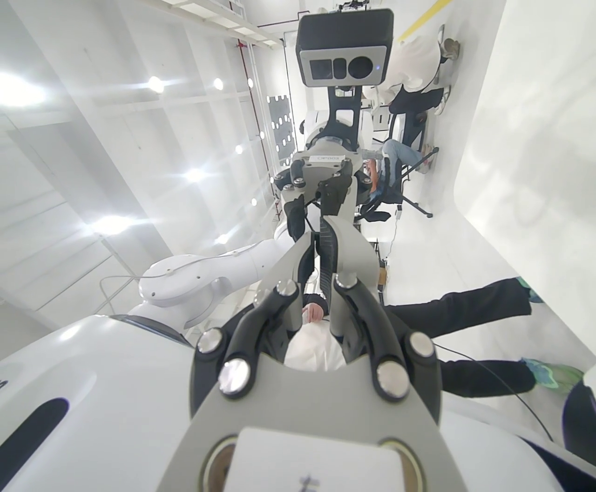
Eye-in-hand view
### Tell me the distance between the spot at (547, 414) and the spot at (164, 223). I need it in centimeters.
514.4

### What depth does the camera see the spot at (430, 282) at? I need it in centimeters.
235.5

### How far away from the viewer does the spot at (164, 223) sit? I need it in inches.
158.7

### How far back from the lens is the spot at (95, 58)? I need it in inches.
127.0

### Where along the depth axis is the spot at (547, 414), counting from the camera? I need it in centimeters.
90.1

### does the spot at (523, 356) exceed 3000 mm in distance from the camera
no

